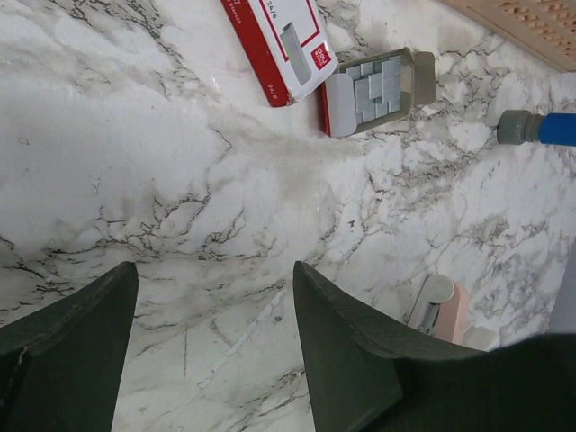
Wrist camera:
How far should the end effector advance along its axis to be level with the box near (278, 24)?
0.099 metres
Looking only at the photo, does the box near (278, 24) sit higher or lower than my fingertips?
higher
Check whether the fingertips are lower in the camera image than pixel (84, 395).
no
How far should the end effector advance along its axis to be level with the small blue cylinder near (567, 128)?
0.185 metres
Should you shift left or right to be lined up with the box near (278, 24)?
right
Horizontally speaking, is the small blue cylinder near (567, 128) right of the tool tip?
yes
